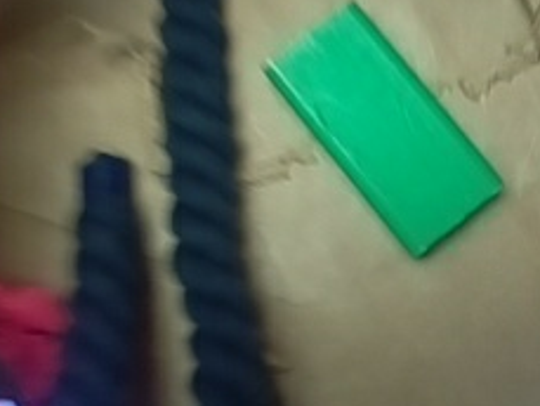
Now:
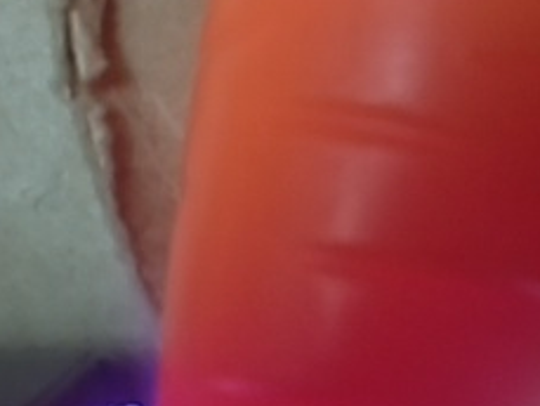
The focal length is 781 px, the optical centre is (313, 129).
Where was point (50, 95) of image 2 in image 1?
out of view
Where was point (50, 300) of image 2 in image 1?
out of view
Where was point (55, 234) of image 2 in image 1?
out of view
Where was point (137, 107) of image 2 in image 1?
out of view
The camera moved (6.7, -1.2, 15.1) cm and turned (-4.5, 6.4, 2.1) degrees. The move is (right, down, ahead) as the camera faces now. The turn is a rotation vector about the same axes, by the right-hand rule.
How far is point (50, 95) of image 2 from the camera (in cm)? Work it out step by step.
Same point in image 1: out of view, so can't triangulate
Estimated depth ≈ 6.3 cm
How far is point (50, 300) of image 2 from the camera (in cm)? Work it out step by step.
Same point in image 1: out of view, so can't triangulate
Estimated depth ≈ 6.2 cm
